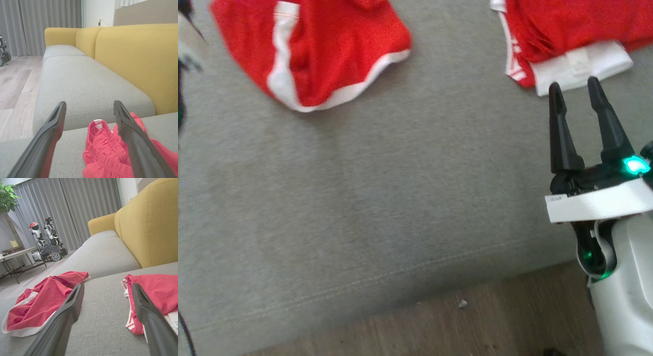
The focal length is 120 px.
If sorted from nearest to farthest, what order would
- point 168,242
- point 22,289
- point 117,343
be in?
point 117,343
point 168,242
point 22,289

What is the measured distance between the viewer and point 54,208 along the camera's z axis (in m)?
3.688

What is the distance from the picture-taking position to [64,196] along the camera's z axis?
3557 millimetres

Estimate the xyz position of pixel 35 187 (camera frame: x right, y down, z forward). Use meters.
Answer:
(-1.417, -2.103, 3.599)

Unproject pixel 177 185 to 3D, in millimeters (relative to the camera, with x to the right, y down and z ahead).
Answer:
(336, -316, 439)

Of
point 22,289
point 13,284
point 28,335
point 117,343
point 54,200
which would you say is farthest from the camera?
point 54,200

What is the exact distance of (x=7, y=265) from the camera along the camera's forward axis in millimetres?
2545

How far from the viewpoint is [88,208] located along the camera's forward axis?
11.665 feet

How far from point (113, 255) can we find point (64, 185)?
11.415ft

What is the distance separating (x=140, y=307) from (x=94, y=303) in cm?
24.2

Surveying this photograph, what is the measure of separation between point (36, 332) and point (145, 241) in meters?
0.534

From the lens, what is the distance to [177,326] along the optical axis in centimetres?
17.0

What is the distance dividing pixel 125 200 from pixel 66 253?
191.5 centimetres

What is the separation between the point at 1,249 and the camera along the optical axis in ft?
9.963

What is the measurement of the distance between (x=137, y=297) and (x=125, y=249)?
86.7 cm

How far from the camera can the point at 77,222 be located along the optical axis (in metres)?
3.721

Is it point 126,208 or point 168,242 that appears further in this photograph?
point 126,208

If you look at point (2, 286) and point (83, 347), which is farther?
point (2, 286)

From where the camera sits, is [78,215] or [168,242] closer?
[168,242]

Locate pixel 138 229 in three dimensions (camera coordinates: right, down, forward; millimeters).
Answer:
(242, -183, 588)

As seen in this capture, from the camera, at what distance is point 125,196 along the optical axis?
253.8 centimetres

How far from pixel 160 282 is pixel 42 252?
3286 mm

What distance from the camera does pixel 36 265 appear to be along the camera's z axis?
267.9 cm
